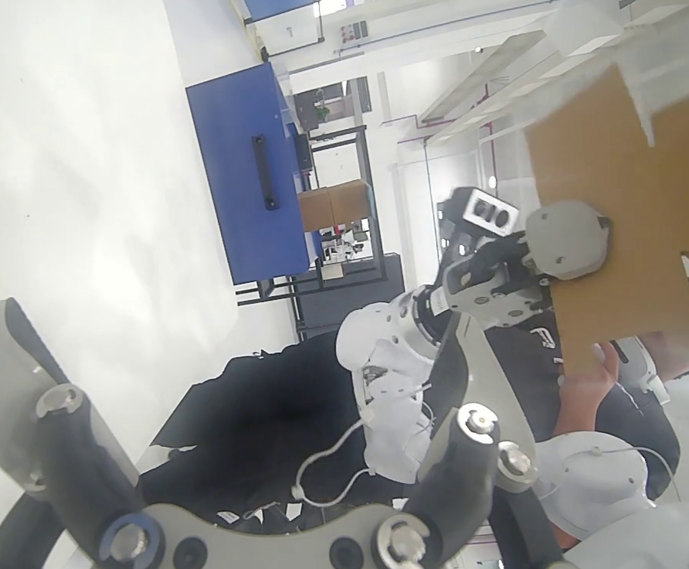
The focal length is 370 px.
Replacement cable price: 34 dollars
Say how far the carton at (666, 200) is from pixel (93, 279). Answer in a sentence.
I get 0.413 m.
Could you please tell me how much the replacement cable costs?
34 dollars
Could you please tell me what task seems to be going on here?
Handling cardboard with robot arms
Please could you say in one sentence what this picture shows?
It shows a gripper's view of a workspace with a white and black robot arm, brown cardboard, black fabric and a blue panel with a handle.
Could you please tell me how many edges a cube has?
A cube has 12 edges.
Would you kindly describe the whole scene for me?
The view looks past a gripper's grey and black fingers into a bright indoor workspace, which appears tilted on its side. A white and black robot arm is in the middle, with a piece of brown cardboard to the right and black fabric below. A blue panel with a black handle, a dark metal frame and some cardboard boxes can be seen behind.
